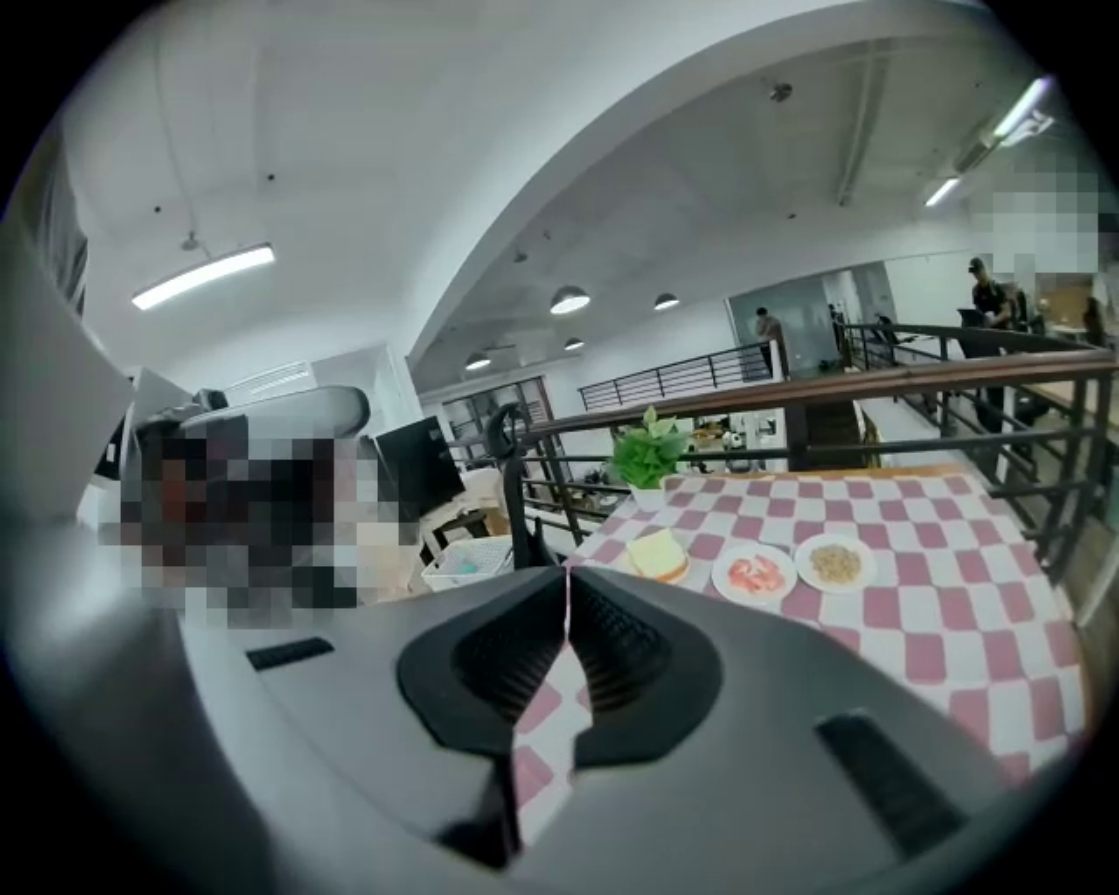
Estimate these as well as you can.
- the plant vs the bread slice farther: The plant
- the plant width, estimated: 18.8 cm
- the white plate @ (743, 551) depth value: 44.8 cm
